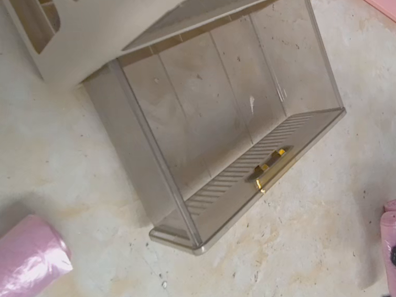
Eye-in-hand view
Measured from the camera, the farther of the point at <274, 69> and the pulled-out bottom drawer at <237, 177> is the point at <274, 69>.
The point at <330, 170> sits 392 millimeters from the camera.
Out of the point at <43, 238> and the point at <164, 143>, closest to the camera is the point at <43, 238>.
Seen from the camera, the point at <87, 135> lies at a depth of 249 millimeters.
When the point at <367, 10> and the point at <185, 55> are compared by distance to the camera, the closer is the point at <185, 55>.
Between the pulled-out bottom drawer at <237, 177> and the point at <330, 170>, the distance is 170 millimeters.
